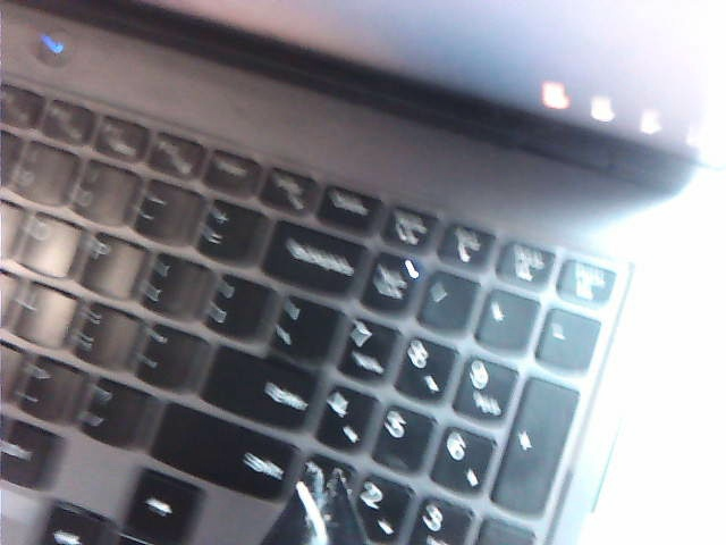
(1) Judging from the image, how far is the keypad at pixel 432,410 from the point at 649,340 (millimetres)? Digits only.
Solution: 57
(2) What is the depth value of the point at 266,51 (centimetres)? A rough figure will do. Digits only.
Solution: 13
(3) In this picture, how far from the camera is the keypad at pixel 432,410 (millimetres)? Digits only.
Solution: 133
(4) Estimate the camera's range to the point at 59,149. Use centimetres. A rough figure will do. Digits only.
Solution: 15
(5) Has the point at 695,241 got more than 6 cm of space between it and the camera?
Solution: yes
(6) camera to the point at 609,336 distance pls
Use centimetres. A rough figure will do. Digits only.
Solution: 13
